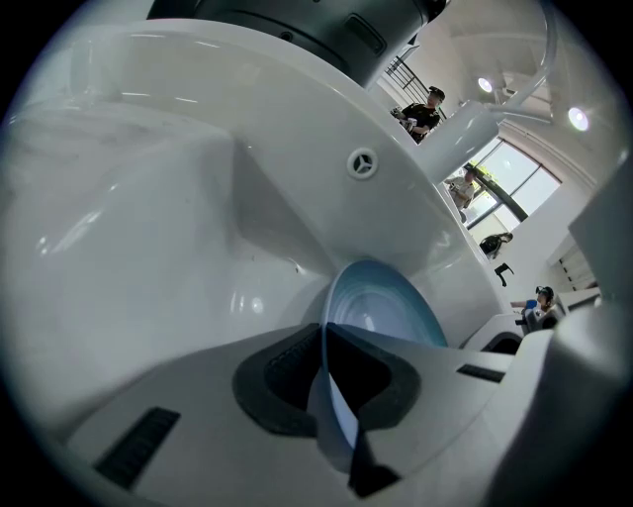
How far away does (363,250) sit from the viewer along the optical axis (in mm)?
187

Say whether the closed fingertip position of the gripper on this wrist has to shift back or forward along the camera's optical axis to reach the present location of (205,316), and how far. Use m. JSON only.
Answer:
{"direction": "back", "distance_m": 0.021}

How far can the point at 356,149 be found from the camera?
0.104 meters

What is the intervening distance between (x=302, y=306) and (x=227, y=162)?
0.143 m

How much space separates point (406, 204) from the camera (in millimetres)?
148

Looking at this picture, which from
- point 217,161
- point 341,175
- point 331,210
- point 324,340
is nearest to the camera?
point 217,161

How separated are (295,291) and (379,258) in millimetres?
127

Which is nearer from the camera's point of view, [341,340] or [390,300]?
[341,340]

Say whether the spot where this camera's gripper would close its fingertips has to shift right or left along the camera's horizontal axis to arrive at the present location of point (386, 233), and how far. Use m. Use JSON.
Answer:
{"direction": "right", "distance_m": 0.074}

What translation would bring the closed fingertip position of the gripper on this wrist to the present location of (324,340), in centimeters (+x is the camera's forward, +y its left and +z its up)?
(-1.1, 0.4, -1.2)

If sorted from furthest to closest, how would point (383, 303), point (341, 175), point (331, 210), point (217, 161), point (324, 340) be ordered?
point (383, 303)
point (331, 210)
point (341, 175)
point (324, 340)
point (217, 161)

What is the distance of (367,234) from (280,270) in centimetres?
10.7

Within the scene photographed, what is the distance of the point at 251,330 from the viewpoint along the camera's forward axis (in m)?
0.111

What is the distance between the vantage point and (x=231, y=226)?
0.117 metres

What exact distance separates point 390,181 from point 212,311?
19.0cm

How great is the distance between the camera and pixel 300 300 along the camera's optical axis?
15.0 centimetres

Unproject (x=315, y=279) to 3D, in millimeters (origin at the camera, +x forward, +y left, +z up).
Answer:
(171, 5, -34)

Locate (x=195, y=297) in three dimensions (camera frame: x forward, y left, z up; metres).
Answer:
(0.087, 0.090, -0.034)

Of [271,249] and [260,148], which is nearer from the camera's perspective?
[260,148]

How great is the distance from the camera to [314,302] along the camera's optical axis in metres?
0.161

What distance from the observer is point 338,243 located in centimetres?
17.3

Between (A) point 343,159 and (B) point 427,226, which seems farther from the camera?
(B) point 427,226

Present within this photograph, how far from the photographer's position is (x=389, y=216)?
6.15 inches

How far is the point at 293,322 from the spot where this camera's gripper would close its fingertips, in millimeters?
47

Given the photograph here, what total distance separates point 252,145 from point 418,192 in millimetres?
165

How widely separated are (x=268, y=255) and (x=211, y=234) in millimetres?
58

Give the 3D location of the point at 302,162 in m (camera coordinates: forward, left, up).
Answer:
(0.107, 0.014, 0.070)
